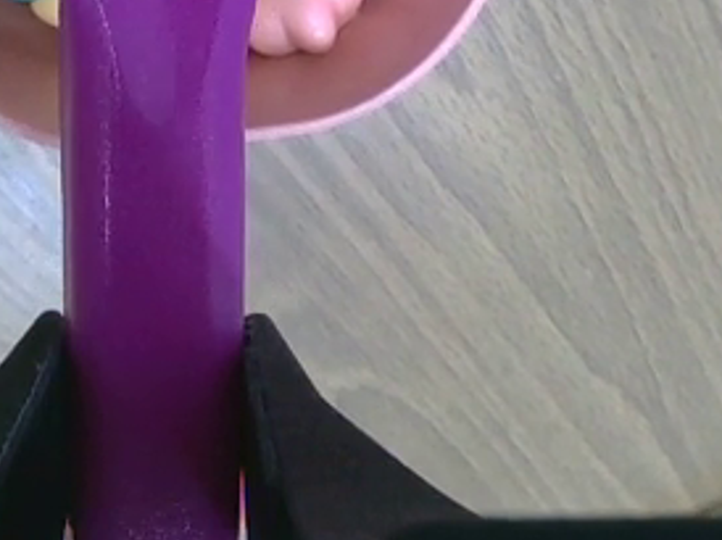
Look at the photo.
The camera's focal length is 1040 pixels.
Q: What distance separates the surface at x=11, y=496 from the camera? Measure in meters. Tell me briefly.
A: Looking through the camera, the surface at x=11, y=496 is about 0.09 m away.
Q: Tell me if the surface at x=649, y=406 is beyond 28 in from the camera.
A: No
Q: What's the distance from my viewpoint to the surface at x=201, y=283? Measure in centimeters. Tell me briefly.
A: Looking through the camera, the surface at x=201, y=283 is about 12 cm away.
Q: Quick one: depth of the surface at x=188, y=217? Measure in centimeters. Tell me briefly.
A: Measured from the camera, the surface at x=188, y=217 is 12 cm away.
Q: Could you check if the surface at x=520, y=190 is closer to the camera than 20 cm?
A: No
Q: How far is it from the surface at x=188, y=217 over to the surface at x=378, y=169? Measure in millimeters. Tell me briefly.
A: Straight-line distance, the surface at x=188, y=217 to the surface at x=378, y=169: 127 mm.
